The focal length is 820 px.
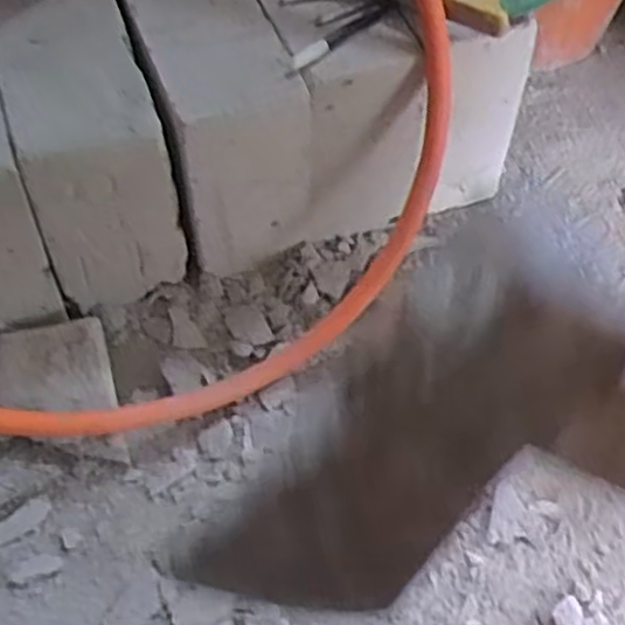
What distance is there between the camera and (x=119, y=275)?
0.687 m

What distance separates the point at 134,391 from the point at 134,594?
0.165 metres

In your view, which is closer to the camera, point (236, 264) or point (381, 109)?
point (381, 109)

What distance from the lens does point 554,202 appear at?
810 mm

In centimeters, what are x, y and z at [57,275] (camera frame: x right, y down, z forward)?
(-20.4, -3.0, 66.3)

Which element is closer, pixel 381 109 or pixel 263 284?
pixel 381 109

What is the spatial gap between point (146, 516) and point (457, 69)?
42.7 cm

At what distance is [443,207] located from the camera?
0.784 meters

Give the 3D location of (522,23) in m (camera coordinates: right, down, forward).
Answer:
(0.165, -0.226, 0.644)

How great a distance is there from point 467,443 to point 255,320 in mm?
529

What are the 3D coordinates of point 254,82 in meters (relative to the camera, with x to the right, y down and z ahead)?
(-0.043, -0.171, 0.613)

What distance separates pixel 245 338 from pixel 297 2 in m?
0.274

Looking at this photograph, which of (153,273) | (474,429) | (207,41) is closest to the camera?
(474,429)

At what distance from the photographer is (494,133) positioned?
73.8cm

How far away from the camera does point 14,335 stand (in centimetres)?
66.4

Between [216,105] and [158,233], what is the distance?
0.409 feet

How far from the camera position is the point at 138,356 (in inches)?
27.33

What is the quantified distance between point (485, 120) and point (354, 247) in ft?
0.527

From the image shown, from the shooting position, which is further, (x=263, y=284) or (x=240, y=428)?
(x=263, y=284)

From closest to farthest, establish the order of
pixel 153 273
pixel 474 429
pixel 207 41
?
pixel 474 429 < pixel 207 41 < pixel 153 273

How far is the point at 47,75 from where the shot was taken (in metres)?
0.615

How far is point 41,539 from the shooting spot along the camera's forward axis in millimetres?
610

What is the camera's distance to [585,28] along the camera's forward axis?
0.907m
